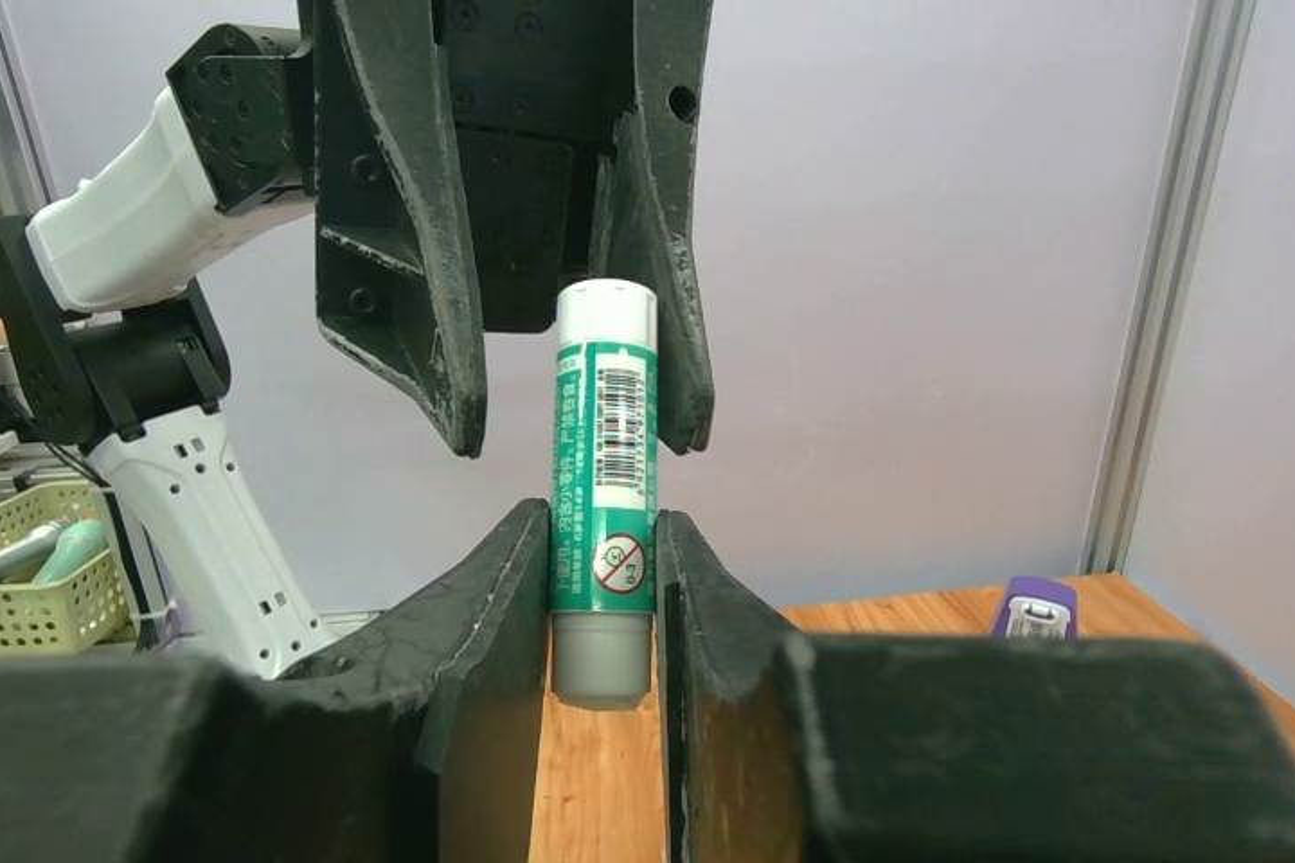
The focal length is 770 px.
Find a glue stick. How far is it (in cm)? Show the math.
Position in the image: (603, 394)
Opposite edges: (600, 709), (608, 279)
Span in pixels = √((608 − 600)² + (709 − 279)²) = 430 px
Physical span ≈ 7.5 cm
Distance from the camera = focal length × physical span ÷ span in pixels = 770 × 7.5 ÷ 430 = 13.4 cm
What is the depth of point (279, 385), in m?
0.718
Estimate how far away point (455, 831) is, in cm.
7.3
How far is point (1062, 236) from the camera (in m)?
0.748
